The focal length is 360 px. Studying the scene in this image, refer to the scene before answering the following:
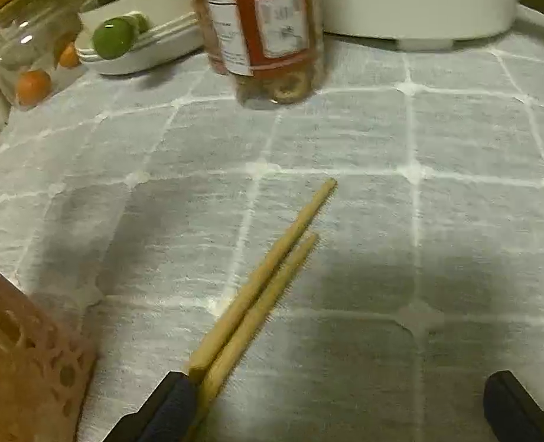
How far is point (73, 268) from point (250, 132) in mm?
117

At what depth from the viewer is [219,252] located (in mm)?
151

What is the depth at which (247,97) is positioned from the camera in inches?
8.23

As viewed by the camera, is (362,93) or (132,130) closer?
(362,93)

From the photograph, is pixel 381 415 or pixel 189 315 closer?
pixel 381 415

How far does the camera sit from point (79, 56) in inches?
10.87

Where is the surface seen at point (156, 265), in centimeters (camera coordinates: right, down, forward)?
(-5.1, 1.8, 15.5)

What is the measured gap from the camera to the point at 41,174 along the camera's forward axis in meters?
0.229

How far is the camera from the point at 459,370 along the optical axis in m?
0.101

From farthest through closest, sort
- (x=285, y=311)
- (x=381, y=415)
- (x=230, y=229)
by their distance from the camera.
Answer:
(x=230, y=229)
(x=285, y=311)
(x=381, y=415)

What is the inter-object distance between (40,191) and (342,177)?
0.661 feet

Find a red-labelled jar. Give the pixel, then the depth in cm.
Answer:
(264, 19), 16.3 cm

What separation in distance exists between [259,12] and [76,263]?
0.497 feet

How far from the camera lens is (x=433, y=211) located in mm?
141

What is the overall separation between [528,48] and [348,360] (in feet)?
0.912

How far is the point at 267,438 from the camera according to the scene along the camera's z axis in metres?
0.102

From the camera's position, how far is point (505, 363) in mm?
97

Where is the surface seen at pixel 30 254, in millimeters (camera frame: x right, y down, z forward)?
(-146, 13, 182)
